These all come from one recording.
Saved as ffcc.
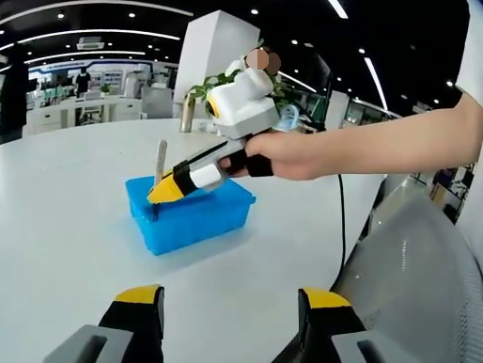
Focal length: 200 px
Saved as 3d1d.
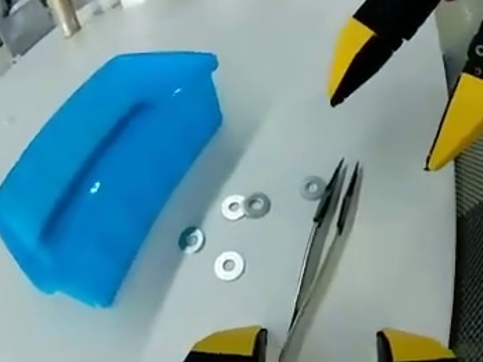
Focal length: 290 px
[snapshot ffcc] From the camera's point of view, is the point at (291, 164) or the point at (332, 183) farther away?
the point at (332, 183)

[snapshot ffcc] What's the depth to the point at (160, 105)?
236.9 centimeters

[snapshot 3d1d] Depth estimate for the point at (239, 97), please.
23.6 centimeters

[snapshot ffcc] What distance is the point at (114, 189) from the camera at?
33.0 centimeters

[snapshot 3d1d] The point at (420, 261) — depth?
12.4 centimeters

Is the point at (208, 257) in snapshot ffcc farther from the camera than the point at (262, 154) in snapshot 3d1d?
yes

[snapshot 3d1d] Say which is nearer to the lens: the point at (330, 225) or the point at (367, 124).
the point at (330, 225)

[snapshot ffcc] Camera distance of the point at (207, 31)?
247.1 centimeters

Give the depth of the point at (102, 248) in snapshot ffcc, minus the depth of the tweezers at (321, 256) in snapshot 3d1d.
6.0 centimeters

